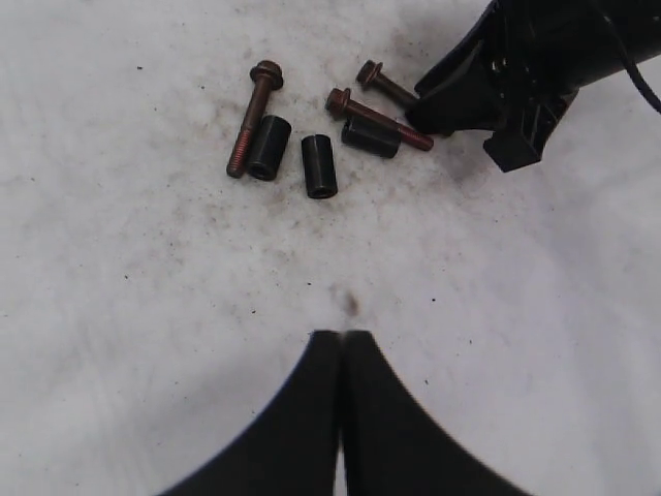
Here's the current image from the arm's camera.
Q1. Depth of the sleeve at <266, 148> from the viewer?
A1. Maybe 27.9 centimeters.

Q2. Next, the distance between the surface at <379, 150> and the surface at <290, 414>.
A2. It comes to 25.2 centimeters.

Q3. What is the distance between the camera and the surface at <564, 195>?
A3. 36.1 centimeters, roughly.

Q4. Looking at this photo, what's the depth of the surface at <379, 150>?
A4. It's 31.7 centimeters away.

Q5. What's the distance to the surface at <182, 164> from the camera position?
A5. Roughly 27.5 centimeters from the viewpoint.

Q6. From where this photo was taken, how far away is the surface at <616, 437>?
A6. The surface at <616, 437> sits about 30.2 centimeters away.

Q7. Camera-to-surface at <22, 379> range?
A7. Roughly 21.6 centimeters from the viewpoint.

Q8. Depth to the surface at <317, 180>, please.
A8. Maybe 28.4 centimeters.

